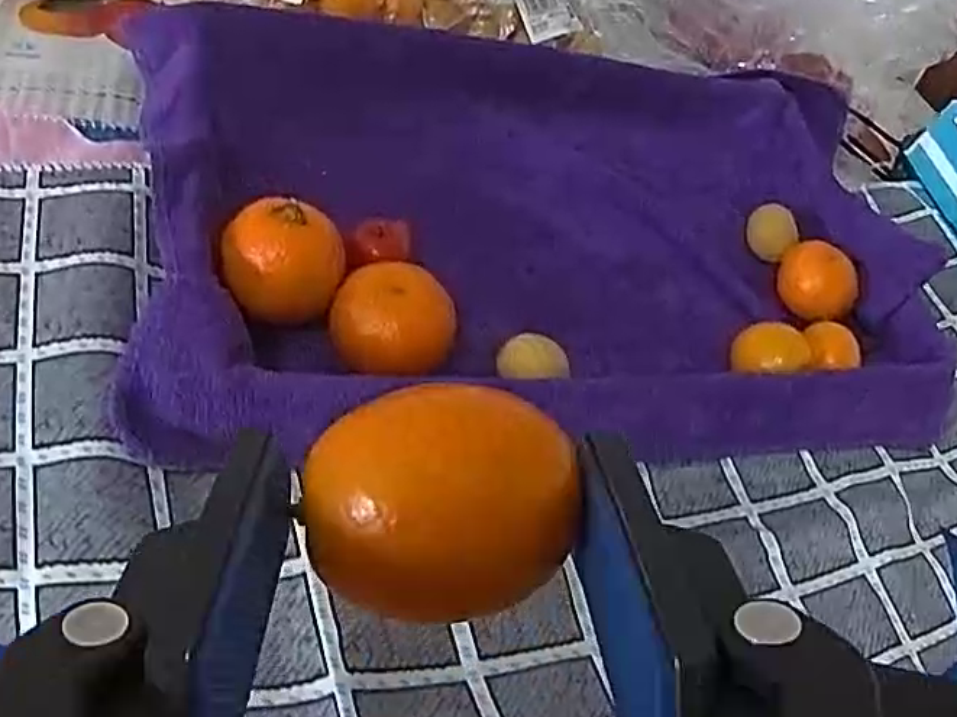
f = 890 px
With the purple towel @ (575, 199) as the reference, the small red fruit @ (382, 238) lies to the left in the picture.
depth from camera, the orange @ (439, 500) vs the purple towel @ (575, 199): closer
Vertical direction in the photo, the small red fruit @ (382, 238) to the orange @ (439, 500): down.
